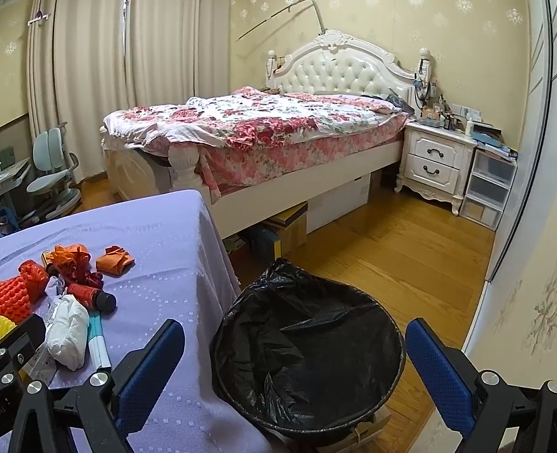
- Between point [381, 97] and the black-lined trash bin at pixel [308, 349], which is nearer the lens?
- The black-lined trash bin at pixel [308, 349].
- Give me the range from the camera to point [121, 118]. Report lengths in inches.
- ~62.0 inches.
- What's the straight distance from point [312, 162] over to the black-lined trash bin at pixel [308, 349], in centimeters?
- ~90.1 centimeters.
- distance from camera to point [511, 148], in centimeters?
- ~140.1 centimeters.
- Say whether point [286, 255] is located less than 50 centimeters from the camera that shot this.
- No.
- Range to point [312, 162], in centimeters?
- ~116.4 centimeters.
